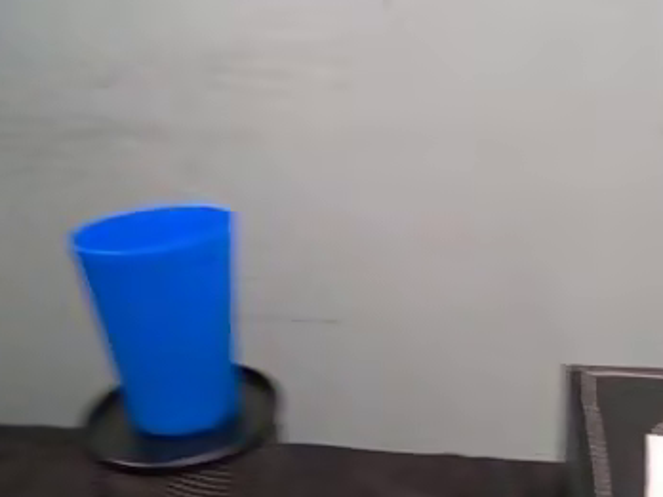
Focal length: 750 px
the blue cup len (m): 0.09
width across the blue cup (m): 0.05
